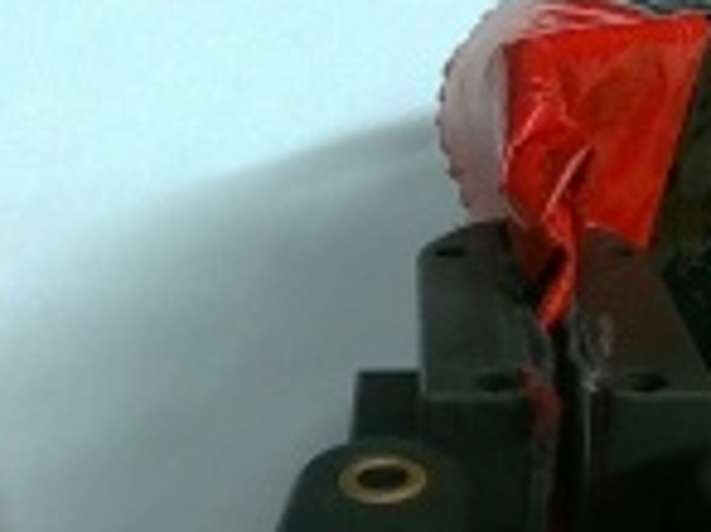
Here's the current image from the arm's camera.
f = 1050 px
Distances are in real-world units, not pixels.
(1) dist the point at x=181, y=510 to the point at x=577, y=452? Roughly is fine. Tell me briefly.
Solution: Around 83 mm, point to point.
(2) Tell me which of the point at x=621, y=457 and the point at x=457, y=210 sits nearer to the lens. Tell me briefly.
Solution: That would be the point at x=621, y=457.
(3) The point at x=577, y=452 or the point at x=626, y=210, which one's closer? Tell me briefly.
Solution: The point at x=577, y=452 is in front.
(4) Need the closer of the point at x=181, y=510 and the point at x=636, y=384 to the camera. Tell me briefly.
Solution: The point at x=636, y=384 is closest.
